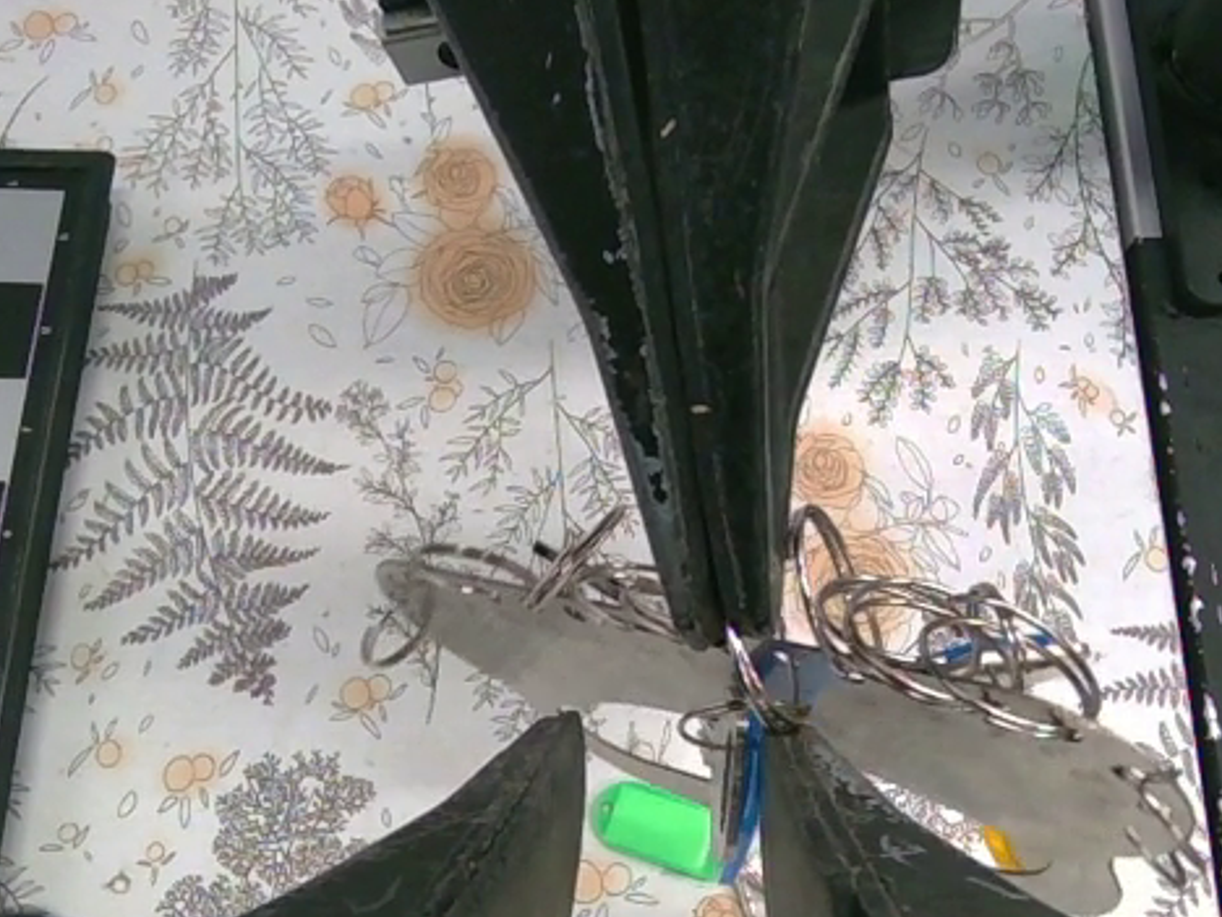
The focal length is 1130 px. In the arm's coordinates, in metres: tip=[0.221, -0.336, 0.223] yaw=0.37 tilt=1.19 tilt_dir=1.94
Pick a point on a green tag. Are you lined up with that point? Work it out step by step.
Green tag: pixel (651, 824)
Where the gripper would land if lowered straight down: (667, 875)
Error right in the picture: about -0.006 m
Error up in the picture: about 0.015 m
Picture right, in the arm's axes = (cos(yaw), sin(yaw)) = (cos(0.37), sin(0.37)) = (0.932, 0.362)
Picture up, in the arm's axes = (-sin(yaw), cos(yaw)) = (-0.362, 0.932)
Move = error right * picture right + error up * picture up = -0.006 * (0.932, 0.362) + 0.015 * (-0.362, 0.932) = (-0.011, 0.012) m
Goal = tip + move = (0.221, -0.336) + (-0.011, 0.012) = (0.210, -0.324) m
Length of the move = sqrt((-0.011)^2 + 0.012^2) = 0.016 m
Lined up (within 0.02 m)? 0.016 < 0.02, so yes
